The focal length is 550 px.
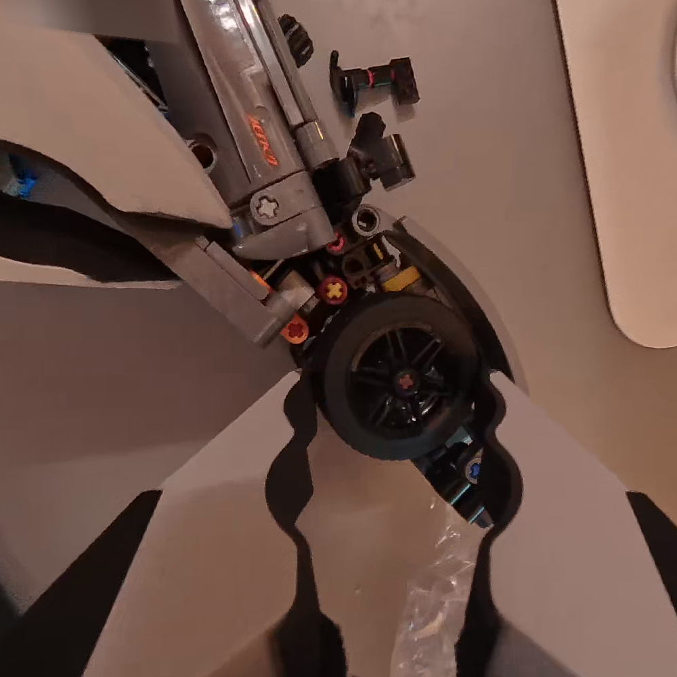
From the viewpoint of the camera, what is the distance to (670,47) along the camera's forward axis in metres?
0.24

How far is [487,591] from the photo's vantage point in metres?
0.07

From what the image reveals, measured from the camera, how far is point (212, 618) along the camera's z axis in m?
0.07

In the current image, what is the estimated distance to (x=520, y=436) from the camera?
10.1 cm

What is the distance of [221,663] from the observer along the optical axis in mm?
61

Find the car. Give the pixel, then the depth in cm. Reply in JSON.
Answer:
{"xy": [238, 59], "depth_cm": 12.5}

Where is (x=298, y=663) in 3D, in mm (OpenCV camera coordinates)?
(-5, 44, 68)

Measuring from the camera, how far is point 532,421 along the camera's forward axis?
10.5 cm

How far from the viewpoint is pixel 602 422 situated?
261mm

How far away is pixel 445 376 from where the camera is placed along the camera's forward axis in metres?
0.14

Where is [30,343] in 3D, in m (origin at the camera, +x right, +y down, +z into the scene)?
(-0.132, 0.006, 0.257)
